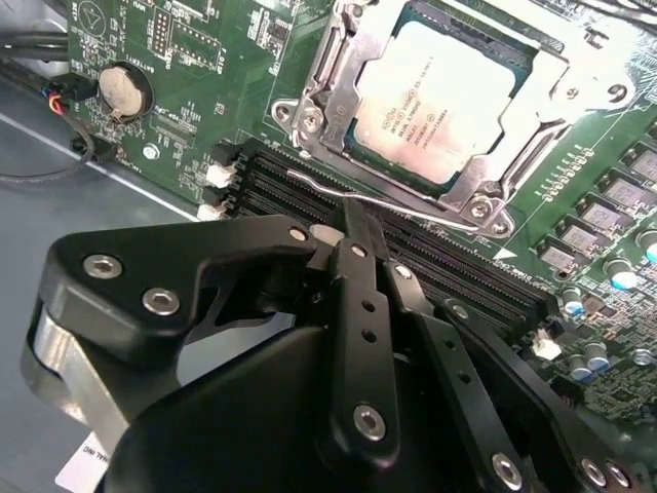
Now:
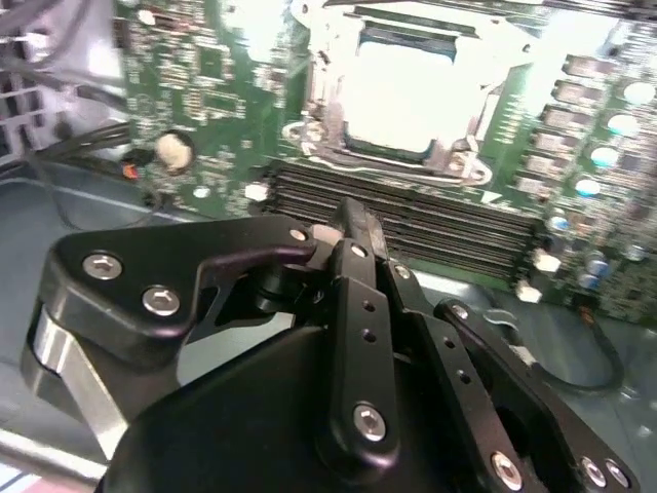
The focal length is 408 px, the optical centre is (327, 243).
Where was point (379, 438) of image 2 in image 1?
on the gripper
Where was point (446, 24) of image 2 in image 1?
[524, 26]
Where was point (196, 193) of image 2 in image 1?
[144, 151]
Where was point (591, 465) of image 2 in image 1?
on the gripper
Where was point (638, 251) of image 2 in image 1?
[646, 355]
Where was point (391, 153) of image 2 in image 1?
[401, 173]
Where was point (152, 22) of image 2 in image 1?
out of view
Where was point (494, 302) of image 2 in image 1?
hidden
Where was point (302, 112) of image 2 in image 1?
[302, 90]
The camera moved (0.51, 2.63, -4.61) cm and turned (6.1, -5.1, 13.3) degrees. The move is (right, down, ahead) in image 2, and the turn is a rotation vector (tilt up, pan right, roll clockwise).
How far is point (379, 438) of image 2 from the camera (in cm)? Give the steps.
Same point in image 1: it moves with the camera, so can't triangulate
Depth by eye: about 6.3 cm
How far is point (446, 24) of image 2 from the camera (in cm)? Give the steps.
Same point in image 1: (524, 26)
Lens distortion: small
Corrected for the turn = (524, 26) rotated by (-6.1, 5.1, -13.3) degrees = (507, 29)
Parallax in x = 507 - 446 = 61 px
Pixels from centre = 507 - 327 = 180 px
Depth = (focal length * move right - pixels from centre * move ahead) / parallax = (408 * 0.51 - 180 * (-4.61)) / 61 = (208.08 - (-829.8)) / 61 = 1037.88 / 61 = 17.0 cm
